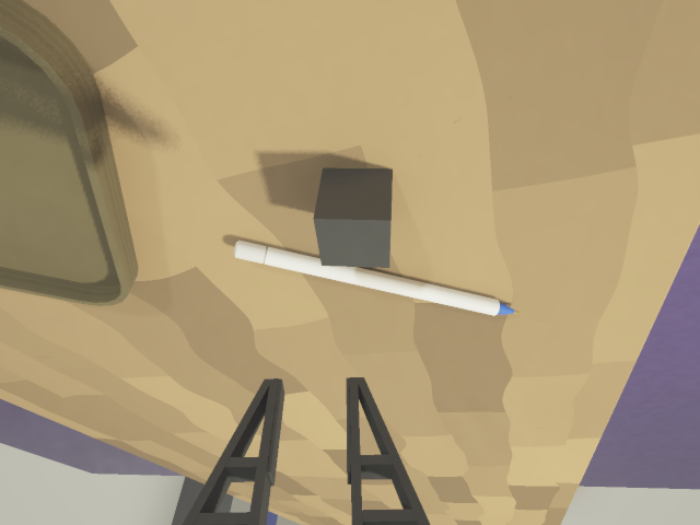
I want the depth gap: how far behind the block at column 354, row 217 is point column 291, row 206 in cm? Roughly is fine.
3 centimetres.
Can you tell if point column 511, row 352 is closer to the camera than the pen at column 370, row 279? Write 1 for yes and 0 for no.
0
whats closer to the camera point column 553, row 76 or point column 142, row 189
Point column 553, row 76.
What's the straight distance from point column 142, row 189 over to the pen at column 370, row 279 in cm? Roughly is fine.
11 centimetres.
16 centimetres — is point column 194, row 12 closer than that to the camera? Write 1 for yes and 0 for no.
1
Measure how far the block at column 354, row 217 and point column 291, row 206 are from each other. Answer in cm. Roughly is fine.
4 centimetres.
